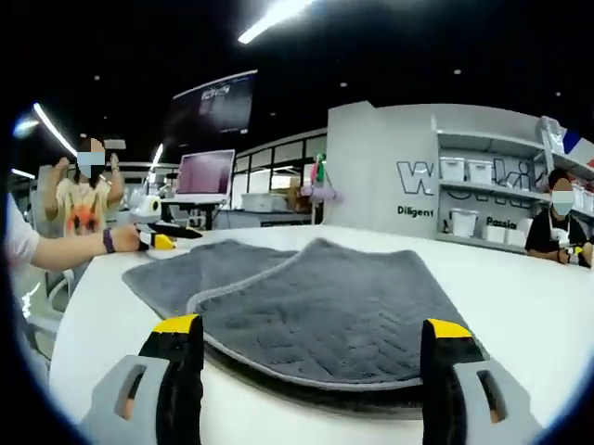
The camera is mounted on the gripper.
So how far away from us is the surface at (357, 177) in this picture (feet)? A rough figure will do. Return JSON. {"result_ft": 9}
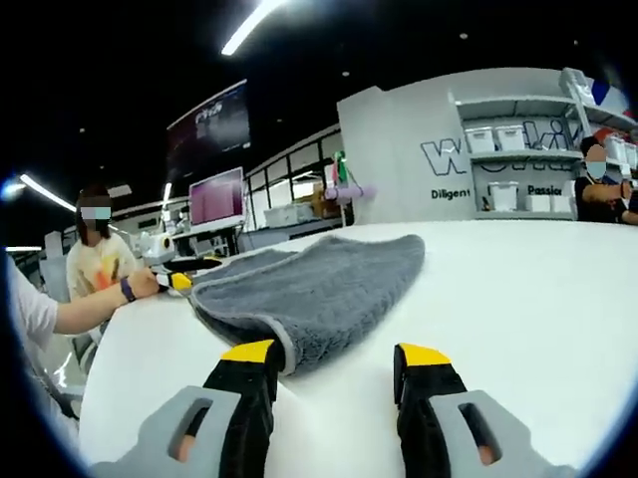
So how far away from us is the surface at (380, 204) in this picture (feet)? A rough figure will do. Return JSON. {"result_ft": 9}
